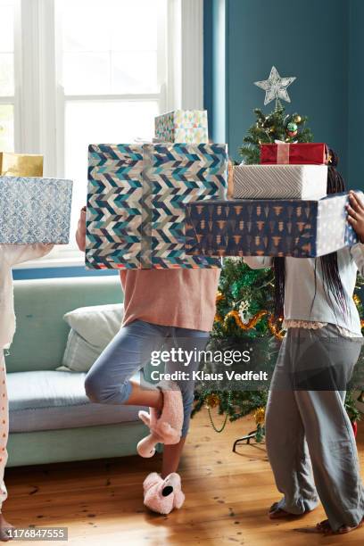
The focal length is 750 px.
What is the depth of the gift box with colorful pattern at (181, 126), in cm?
203.9
